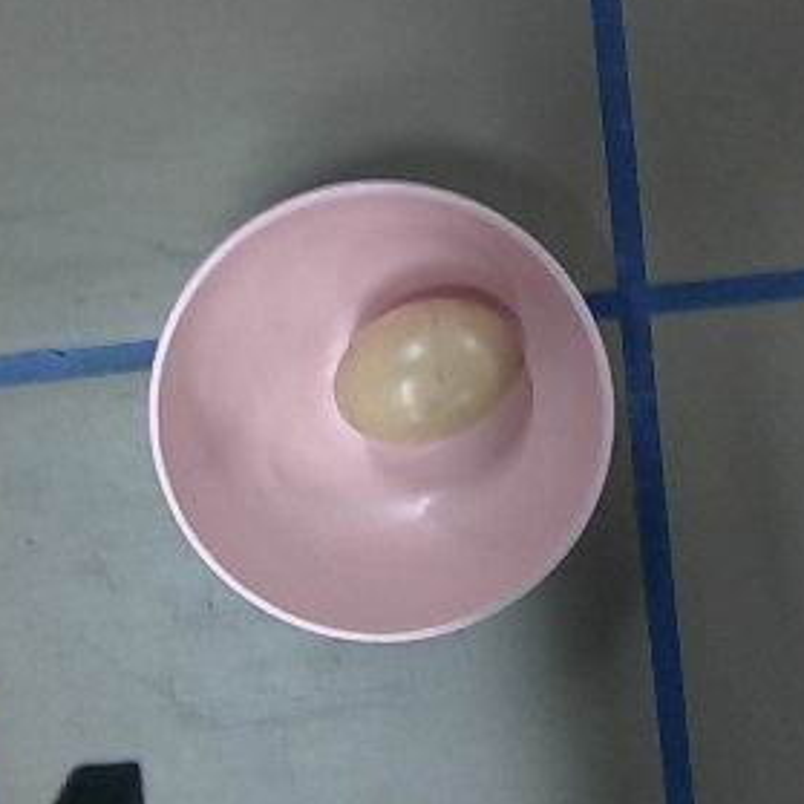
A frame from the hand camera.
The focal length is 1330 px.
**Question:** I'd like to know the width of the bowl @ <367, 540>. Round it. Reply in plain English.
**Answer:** I'd estimate 13 centimetres.

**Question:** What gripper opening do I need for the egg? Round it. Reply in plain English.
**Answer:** roughly 6 centimetres

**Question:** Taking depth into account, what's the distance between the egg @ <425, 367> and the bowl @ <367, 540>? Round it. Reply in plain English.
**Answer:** Somewhere around 6 centimetres.

